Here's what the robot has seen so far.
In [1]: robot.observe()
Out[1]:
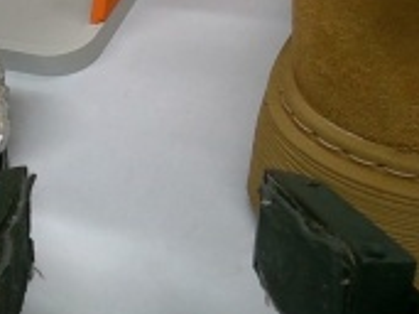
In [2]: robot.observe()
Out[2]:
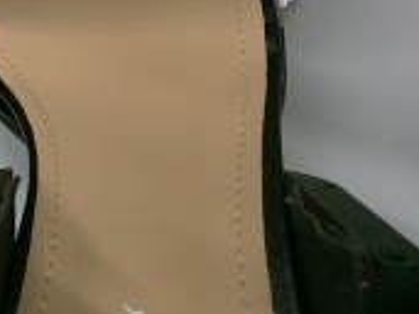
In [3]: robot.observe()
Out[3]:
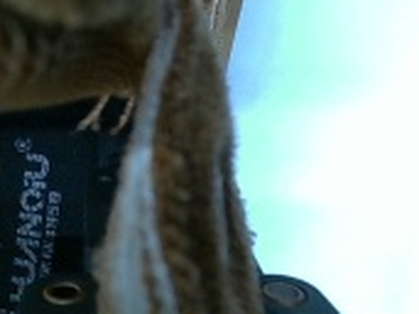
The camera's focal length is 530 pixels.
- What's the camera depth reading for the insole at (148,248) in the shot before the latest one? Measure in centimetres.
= 8.6
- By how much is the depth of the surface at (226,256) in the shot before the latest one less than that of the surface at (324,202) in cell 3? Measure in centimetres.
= 14.5
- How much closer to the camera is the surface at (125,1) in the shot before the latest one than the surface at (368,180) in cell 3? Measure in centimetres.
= 10.9
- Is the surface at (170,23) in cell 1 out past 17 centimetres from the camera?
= yes
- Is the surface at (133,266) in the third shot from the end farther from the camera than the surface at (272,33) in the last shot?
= no
